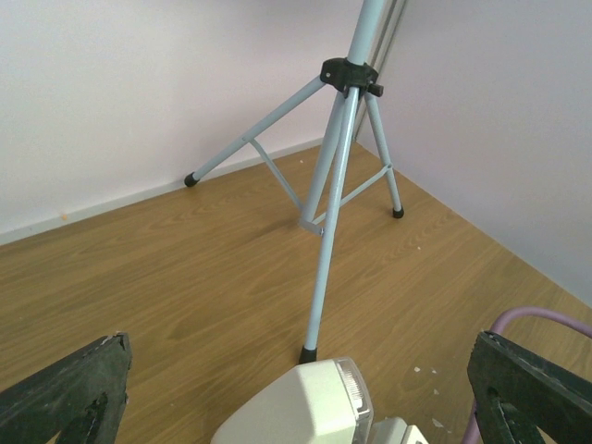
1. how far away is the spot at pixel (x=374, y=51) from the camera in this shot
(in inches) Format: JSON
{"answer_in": 29.9}
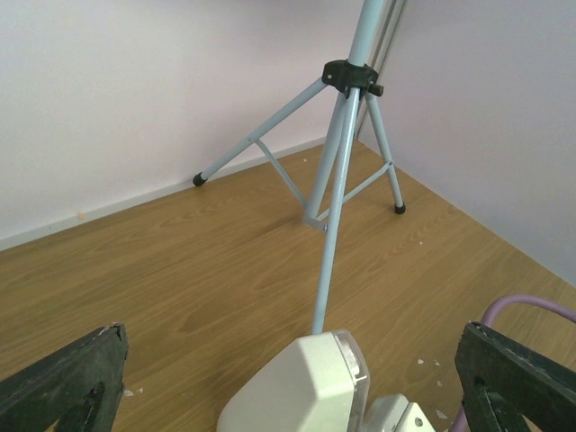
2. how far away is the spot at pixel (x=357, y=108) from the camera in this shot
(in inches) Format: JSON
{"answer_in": 15.0}
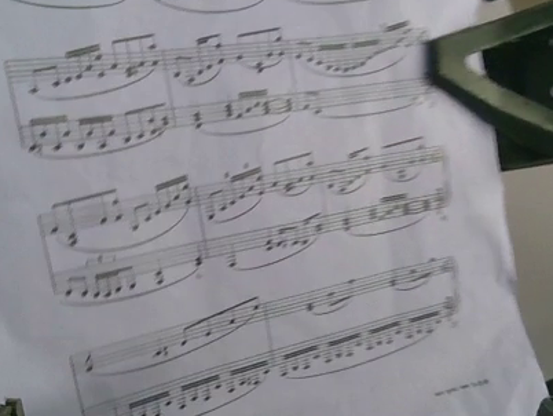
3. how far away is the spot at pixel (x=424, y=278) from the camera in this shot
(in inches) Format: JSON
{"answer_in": 8.3}
